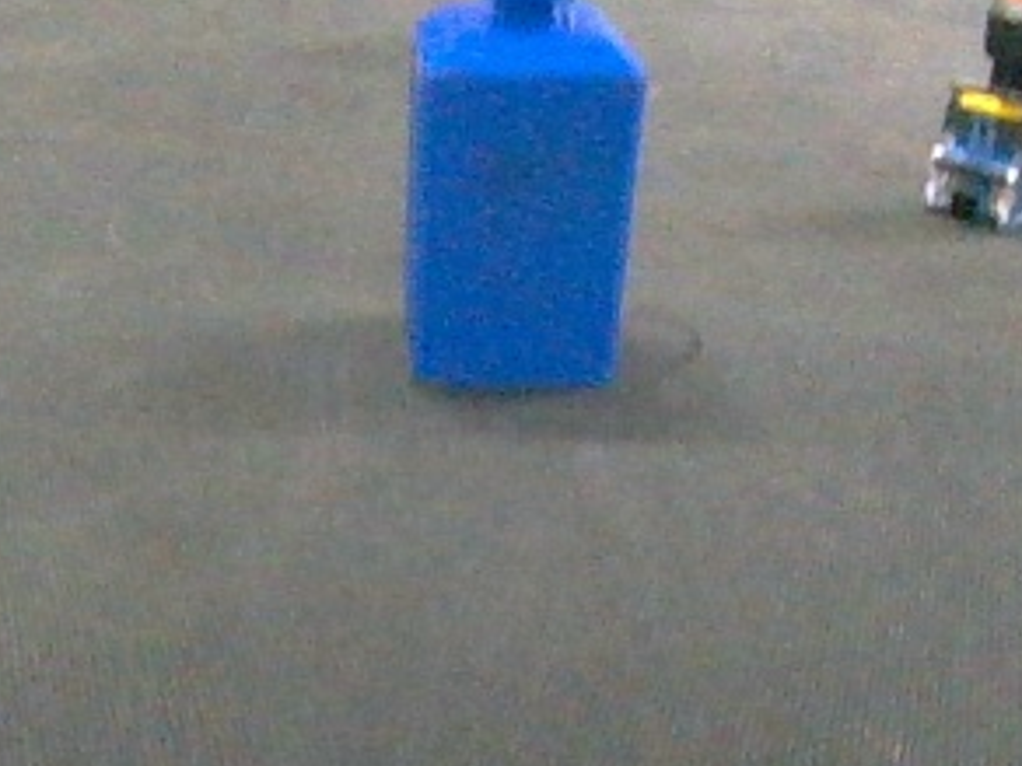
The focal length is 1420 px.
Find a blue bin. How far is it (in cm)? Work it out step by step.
Position in the image: (526, 85)
Edges: (411, 159), (635, 173)
Span in pixels = √((635 − 411)² + (173 − 159)²) = 224 px
Actual span ≈ 4.7 cm
Distance = focal length × actual span / span in pixels = 1420 × 4.7 / 224 = 29.8 cm
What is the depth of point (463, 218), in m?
0.302
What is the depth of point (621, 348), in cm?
34.7
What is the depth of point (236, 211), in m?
0.439
